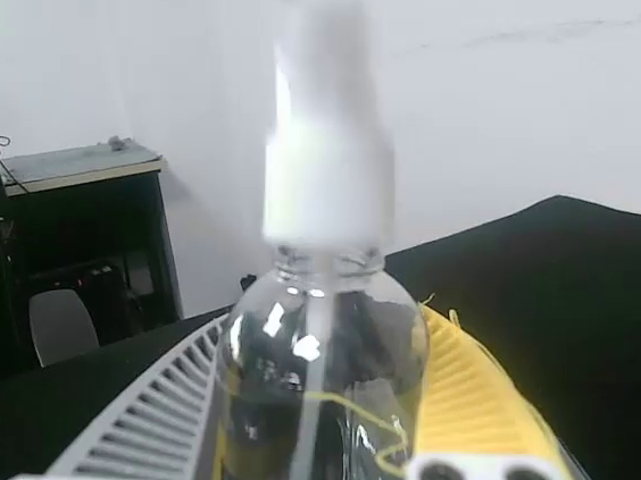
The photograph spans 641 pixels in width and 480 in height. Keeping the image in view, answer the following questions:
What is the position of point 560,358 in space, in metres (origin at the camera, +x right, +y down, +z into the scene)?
(0.191, 0.094, 0.415)

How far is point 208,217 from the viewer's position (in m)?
1.542

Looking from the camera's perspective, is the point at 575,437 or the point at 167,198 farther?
the point at 167,198

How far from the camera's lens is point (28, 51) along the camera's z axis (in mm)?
1358

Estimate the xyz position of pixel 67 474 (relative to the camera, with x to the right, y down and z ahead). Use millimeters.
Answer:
(-37, 34, 76)

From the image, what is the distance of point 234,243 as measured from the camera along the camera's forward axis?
1.568 meters

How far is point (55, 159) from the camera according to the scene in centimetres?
144.7

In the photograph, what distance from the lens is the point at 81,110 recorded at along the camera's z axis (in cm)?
145.8

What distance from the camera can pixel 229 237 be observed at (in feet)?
5.124

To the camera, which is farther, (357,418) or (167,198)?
(167,198)

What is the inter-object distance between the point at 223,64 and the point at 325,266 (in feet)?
4.216

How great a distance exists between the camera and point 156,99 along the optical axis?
4.730ft

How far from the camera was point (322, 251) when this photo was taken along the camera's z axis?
9.4 cm

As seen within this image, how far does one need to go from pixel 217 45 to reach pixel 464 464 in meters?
1.318

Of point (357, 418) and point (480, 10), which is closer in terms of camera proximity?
point (357, 418)

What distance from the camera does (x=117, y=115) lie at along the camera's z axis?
1.493m

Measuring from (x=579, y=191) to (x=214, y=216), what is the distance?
1076 millimetres

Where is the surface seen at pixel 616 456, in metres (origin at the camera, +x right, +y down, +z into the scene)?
(0.176, 0.129, 0.310)

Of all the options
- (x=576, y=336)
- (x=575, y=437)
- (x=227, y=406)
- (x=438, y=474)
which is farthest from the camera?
(x=576, y=336)

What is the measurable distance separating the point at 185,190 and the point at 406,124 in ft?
2.791

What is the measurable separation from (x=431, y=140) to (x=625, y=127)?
293mm

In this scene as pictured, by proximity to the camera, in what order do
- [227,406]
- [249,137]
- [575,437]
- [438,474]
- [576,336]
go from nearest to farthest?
[438,474], [227,406], [575,437], [576,336], [249,137]

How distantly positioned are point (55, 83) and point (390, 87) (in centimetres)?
101.4
